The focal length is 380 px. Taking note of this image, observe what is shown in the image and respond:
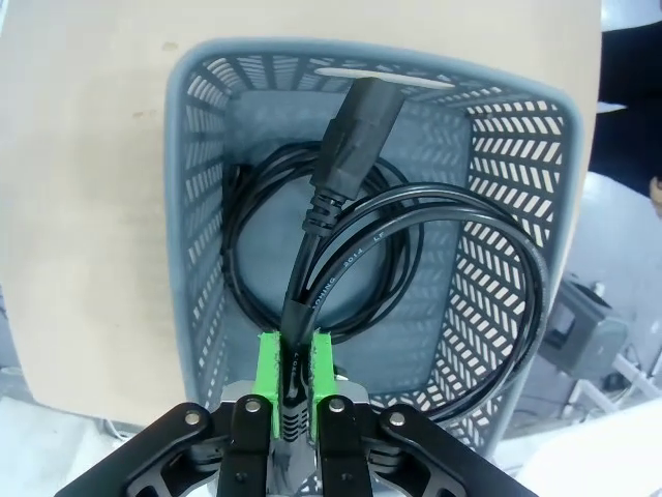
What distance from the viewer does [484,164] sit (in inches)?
11.06

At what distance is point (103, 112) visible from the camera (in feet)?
0.82

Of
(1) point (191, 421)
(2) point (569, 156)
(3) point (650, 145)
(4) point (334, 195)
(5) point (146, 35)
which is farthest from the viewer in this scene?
(3) point (650, 145)

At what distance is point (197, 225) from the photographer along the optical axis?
206mm

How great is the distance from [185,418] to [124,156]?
249 millimetres

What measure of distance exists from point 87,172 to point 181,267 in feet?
0.57

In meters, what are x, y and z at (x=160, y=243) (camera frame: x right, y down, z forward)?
(-0.147, -0.010, 0.299)

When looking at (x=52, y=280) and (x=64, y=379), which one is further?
(x=64, y=379)

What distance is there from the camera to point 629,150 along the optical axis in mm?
557

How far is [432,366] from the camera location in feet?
1.22

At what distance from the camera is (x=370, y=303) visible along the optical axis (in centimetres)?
33.5

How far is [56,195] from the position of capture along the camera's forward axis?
0.857 ft

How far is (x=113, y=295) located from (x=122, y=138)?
0.14 metres

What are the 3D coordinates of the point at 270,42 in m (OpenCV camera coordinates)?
(-0.028, -0.095, 0.149)

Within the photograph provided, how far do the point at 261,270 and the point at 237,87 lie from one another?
15.1 centimetres

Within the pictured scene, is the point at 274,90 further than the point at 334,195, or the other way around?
the point at 274,90

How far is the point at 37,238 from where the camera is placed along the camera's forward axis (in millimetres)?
268

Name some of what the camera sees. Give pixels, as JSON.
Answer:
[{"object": "cable", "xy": [330, 243]}]
